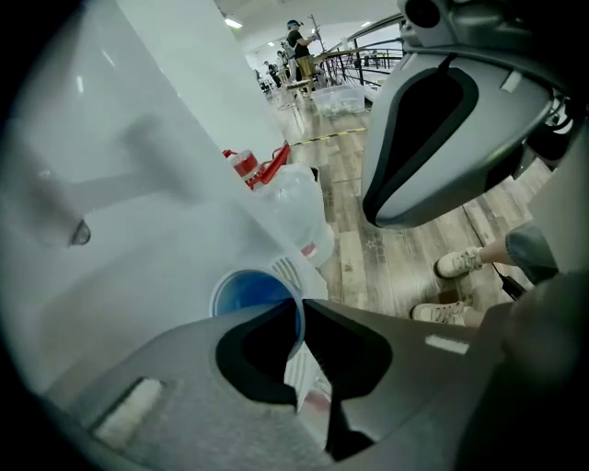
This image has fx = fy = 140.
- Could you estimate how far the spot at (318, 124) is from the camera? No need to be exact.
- 134 cm
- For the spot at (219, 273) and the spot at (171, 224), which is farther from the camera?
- the spot at (219, 273)
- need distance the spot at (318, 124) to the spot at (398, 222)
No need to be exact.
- 179 cm
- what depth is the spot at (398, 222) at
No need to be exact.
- 6 cm
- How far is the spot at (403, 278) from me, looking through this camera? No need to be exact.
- 49 cm
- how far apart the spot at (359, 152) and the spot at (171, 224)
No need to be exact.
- 118 cm
